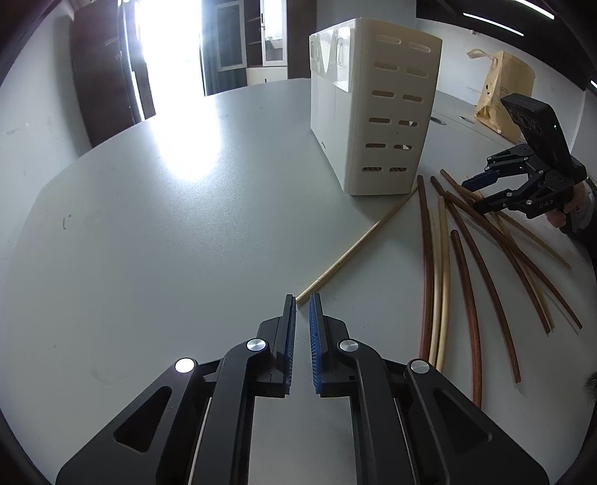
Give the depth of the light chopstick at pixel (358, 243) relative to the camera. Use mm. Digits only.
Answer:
170
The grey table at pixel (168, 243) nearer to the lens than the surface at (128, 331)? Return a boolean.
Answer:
False
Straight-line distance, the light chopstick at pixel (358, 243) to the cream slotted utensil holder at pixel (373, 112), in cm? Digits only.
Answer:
10.1
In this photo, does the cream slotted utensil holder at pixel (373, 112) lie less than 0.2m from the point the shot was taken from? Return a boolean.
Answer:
True
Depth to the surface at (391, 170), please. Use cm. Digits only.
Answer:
18.8
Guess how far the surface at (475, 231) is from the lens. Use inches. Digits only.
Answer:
7.4
